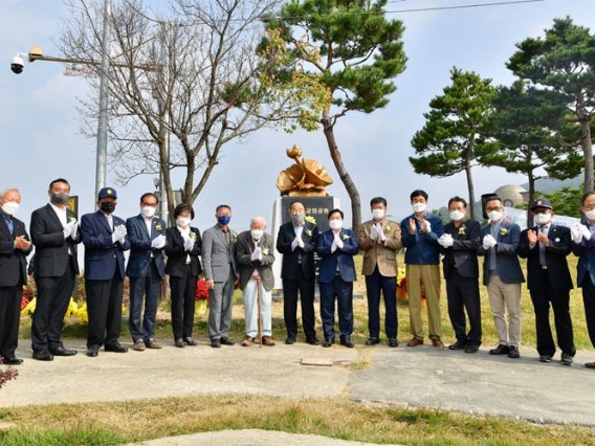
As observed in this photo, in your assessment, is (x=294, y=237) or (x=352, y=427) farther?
(x=294, y=237)

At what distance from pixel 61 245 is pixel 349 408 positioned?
3.37 m

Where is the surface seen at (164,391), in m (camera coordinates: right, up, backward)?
(-1.01, -1.28, -4.06)

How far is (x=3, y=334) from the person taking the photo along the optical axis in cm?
504

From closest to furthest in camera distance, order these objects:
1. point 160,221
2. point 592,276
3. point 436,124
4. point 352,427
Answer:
point 352,427 → point 592,276 → point 160,221 → point 436,124

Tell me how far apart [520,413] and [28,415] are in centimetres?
327

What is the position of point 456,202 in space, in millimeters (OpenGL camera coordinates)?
(1801, 232, -6022)

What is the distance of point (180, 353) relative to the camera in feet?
18.7

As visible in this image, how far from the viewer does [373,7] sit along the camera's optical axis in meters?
17.6

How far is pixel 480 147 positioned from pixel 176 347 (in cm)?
1896

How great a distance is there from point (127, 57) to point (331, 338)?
6257mm

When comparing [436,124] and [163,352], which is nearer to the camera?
[163,352]

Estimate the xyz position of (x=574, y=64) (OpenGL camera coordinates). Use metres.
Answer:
(8.26, 4.73, -15.79)

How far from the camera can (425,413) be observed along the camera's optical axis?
3541 millimetres

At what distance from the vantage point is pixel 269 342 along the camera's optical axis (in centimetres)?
621

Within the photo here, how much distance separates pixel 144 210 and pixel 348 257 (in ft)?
7.84

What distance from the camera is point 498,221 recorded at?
18.9 feet

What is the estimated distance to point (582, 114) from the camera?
53.8ft

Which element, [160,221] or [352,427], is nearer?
[352,427]

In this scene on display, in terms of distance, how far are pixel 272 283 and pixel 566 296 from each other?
3161mm

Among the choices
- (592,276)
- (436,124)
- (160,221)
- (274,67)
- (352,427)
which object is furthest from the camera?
(436,124)

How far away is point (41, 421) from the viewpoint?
131 inches

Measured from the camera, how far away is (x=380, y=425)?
332cm
